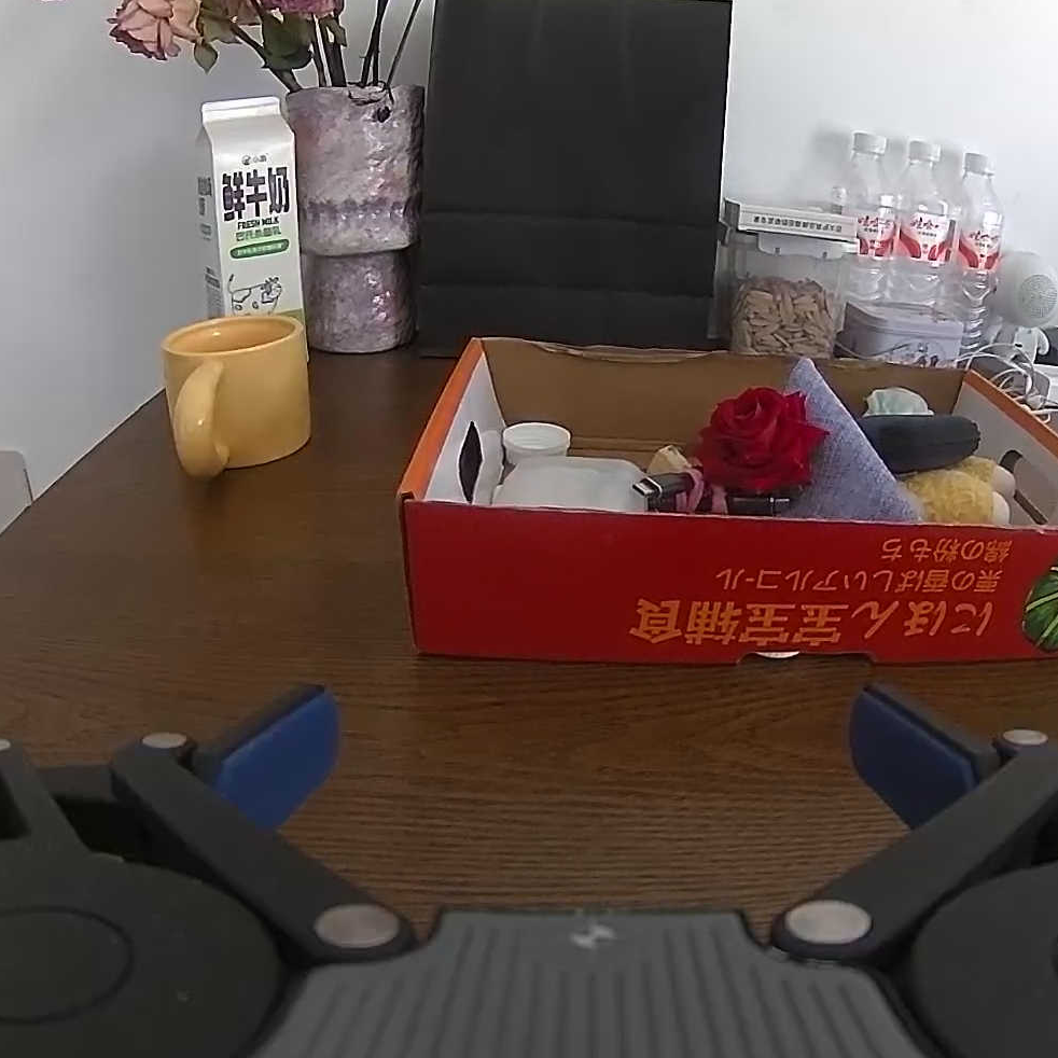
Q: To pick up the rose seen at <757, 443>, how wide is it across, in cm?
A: 5.1cm
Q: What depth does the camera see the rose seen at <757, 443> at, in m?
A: 0.357m
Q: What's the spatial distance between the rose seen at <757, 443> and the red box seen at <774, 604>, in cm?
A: 8.5cm
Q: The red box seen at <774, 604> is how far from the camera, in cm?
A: 30.3cm
